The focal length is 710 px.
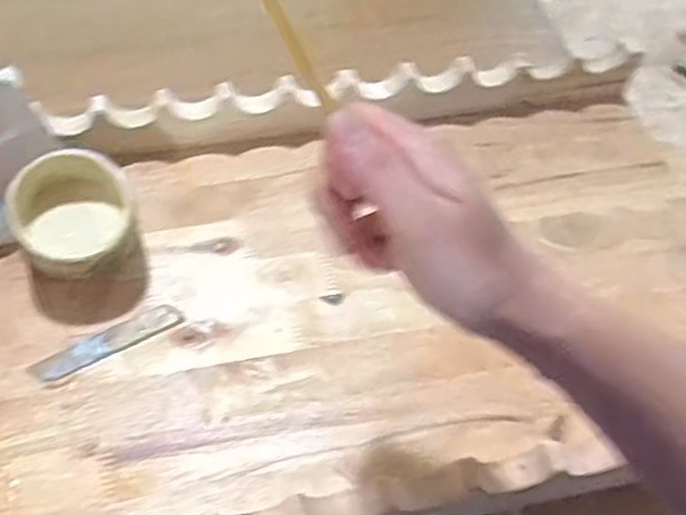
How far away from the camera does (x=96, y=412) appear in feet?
1.52

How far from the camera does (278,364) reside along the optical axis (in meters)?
0.48

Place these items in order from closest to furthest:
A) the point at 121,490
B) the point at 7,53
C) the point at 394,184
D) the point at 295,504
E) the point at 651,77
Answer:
1. the point at 394,184
2. the point at 295,504
3. the point at 121,490
4. the point at 7,53
5. the point at 651,77

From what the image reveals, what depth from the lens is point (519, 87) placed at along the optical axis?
1.964 ft

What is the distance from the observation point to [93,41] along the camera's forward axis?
728 millimetres

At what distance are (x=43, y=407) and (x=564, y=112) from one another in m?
0.47

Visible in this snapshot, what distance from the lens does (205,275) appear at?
1.702 ft

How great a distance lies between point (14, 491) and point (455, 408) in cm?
27.8

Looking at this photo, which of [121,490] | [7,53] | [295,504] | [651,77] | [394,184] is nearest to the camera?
[394,184]

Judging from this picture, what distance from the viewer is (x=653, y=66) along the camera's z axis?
2.980 ft

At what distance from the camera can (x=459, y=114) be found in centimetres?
60.1

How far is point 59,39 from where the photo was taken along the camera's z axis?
72.5 cm

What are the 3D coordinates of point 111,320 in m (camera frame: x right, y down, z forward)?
(-0.161, 0.044, 0.496)

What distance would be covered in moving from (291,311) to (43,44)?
16.76 inches

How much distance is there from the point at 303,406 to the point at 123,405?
0.12 m

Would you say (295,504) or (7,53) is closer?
(295,504)

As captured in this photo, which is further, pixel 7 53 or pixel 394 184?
pixel 7 53

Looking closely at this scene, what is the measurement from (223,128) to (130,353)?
192mm

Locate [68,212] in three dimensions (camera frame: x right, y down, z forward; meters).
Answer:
(-0.181, -0.029, 0.471)

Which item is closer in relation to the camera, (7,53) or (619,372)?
(619,372)

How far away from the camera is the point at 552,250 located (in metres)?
0.55

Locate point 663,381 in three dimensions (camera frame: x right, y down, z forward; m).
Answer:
(0.129, 0.050, 0.287)

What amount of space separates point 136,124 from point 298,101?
0.412ft
